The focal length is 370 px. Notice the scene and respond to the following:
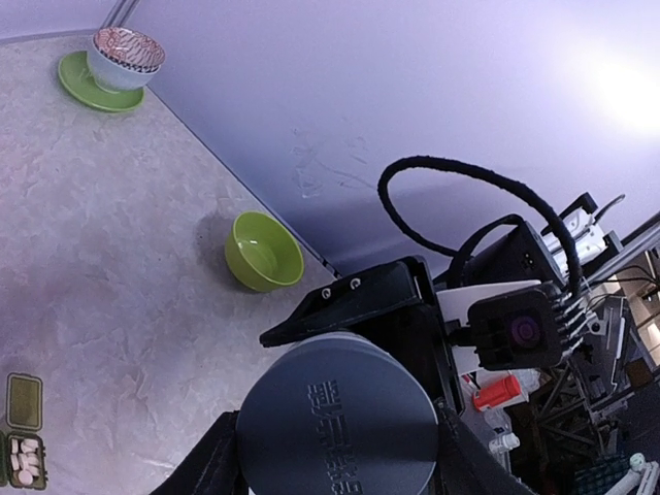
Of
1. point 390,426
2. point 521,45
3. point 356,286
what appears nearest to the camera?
point 390,426

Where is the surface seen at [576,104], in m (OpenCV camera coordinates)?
(0.414, -0.242, 0.485)

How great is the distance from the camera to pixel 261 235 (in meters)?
0.497

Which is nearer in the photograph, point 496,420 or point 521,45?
point 521,45

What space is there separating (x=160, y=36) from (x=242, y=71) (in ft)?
0.654

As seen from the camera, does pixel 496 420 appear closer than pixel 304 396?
No

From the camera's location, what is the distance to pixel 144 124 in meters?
0.479

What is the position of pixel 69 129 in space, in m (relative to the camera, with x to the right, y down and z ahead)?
(-0.330, -0.150, 0.361)

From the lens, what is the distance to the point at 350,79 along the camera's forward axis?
55.7 cm

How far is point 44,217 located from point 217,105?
41.3 cm

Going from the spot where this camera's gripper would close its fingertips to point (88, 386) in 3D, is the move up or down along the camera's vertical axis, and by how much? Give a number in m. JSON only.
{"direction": "down", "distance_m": 0.064}

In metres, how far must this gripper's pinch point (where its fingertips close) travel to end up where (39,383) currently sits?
0.243

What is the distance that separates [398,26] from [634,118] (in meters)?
0.452

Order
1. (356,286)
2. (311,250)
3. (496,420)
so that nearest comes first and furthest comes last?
(356,286) < (311,250) < (496,420)

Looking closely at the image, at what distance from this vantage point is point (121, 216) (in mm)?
367

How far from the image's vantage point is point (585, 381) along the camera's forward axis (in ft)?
10.030

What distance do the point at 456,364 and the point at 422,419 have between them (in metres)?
0.127

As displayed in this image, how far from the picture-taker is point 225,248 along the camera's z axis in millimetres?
471

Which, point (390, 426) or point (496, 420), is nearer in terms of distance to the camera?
point (390, 426)

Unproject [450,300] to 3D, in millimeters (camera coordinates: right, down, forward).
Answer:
(67, 29, 197)

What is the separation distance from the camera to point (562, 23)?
42.6cm

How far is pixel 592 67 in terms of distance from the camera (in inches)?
17.56

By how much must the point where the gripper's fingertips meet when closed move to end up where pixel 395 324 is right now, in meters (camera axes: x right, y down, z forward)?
(0.033, -0.011, 0.094)

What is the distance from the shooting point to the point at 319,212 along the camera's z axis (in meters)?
0.684

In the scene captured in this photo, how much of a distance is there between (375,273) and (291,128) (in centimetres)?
49.7

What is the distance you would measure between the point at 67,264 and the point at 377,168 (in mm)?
497

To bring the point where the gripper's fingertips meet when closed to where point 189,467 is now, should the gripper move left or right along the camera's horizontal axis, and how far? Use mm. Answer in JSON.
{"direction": "left", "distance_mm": 32}
